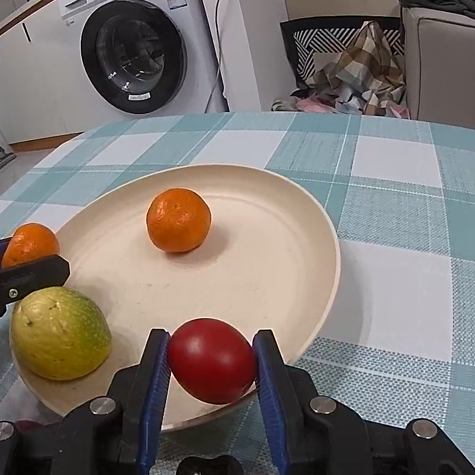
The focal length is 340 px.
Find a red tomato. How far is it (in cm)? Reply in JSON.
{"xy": [211, 360], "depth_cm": 10.4}
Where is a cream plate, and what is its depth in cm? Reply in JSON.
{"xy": [267, 264], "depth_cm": 20.0}
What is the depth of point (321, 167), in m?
0.27
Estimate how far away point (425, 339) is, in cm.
14.5
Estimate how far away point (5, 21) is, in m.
1.36
